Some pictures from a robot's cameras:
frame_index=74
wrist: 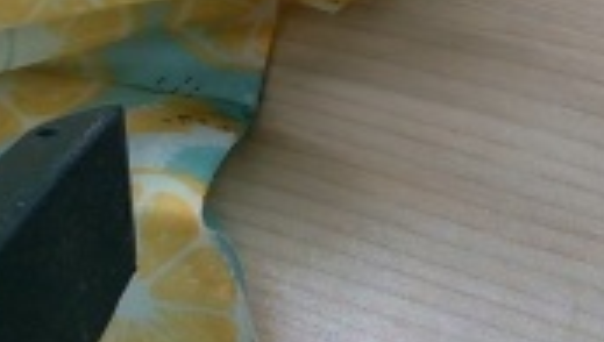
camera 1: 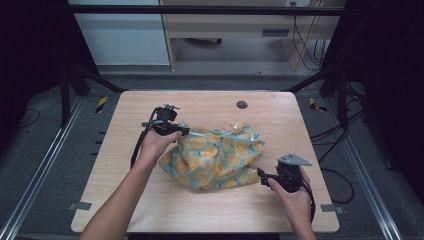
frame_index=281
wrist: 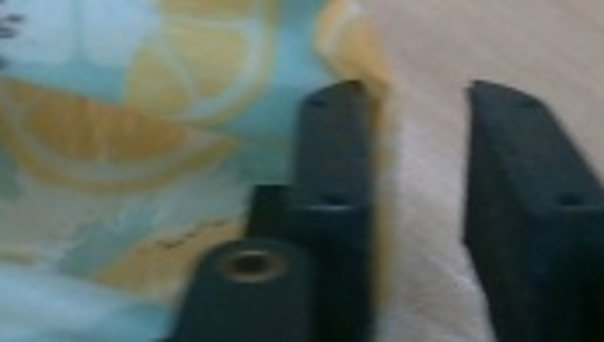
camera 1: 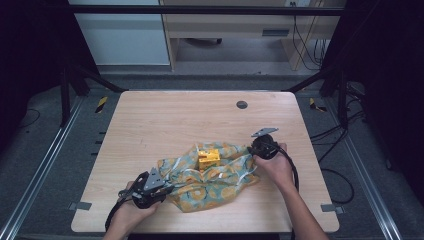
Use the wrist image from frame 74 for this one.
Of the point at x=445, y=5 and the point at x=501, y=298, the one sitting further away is the point at x=445, y=5.
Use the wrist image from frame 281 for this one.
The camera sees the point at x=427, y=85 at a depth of fourteen centimetres.
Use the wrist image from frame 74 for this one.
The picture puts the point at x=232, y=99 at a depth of eighteen centimetres.
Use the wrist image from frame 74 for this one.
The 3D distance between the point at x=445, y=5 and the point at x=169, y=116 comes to eight centimetres.
